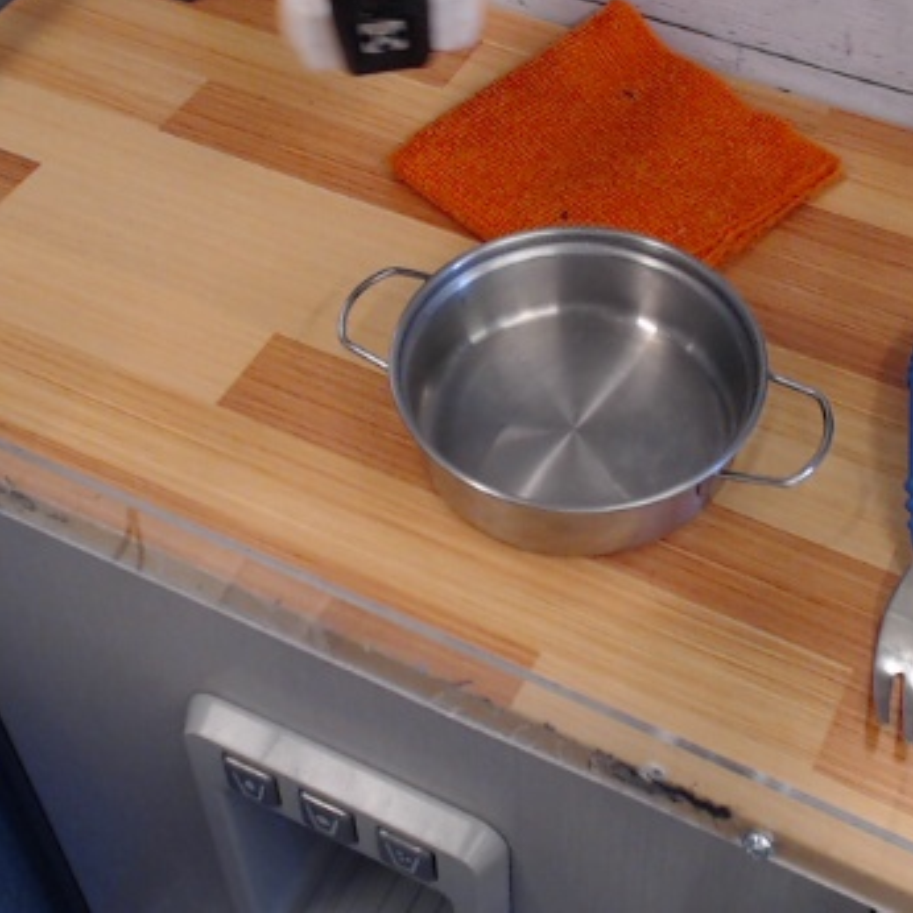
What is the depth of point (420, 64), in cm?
46.7
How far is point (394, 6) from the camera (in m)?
0.418
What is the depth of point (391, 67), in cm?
46.6
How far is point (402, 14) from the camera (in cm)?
41.6
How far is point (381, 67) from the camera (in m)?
0.466
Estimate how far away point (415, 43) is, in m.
0.460
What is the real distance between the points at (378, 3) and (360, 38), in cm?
3.8
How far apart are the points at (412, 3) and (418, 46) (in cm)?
2.6
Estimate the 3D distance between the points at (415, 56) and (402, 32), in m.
0.043
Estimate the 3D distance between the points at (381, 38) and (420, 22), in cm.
3.5
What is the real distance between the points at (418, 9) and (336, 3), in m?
0.022
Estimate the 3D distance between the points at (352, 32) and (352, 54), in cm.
1.1
